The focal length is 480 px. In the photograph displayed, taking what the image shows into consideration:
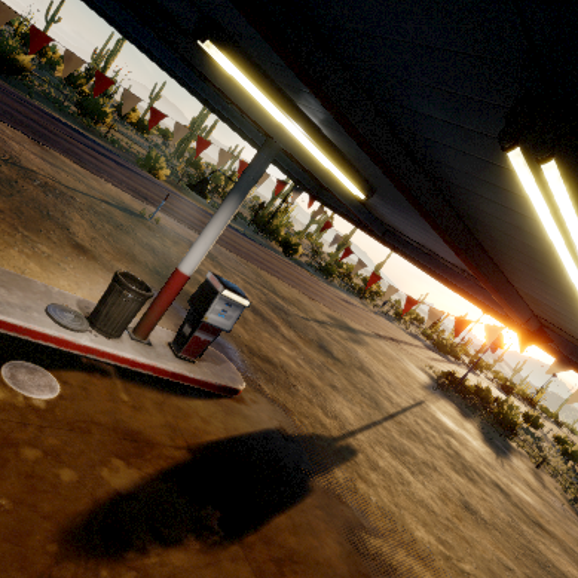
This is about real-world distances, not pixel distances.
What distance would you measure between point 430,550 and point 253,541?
15.2 ft

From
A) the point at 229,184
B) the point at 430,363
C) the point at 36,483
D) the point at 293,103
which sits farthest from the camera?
the point at 229,184

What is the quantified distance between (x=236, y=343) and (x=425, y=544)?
5.96 metres

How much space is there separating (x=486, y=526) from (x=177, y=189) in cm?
2474

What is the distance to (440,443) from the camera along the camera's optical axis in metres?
16.2

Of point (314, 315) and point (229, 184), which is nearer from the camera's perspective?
point (314, 315)

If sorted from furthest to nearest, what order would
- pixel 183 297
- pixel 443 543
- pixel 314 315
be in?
pixel 314 315
pixel 183 297
pixel 443 543

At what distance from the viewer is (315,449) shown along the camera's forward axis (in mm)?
9346

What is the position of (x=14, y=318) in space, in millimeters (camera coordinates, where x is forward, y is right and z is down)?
(6041, -3487, 393)

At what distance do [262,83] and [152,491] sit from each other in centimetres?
451

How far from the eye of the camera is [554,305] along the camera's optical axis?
17.5 feet

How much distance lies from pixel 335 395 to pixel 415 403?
7.30 meters

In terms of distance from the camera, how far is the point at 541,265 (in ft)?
13.9

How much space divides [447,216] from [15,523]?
183 inches

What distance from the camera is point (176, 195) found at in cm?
2597

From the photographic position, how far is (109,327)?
7.16m

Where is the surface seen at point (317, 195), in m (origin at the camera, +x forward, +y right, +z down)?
(11.17, 0.66, -2.14)

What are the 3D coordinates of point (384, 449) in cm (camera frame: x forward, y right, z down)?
(1199, 244, 414)

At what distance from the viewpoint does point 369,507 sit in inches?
337

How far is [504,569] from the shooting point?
1007 cm

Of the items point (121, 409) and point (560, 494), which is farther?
point (560, 494)

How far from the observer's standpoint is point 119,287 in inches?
277

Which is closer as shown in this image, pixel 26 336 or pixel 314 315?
pixel 26 336
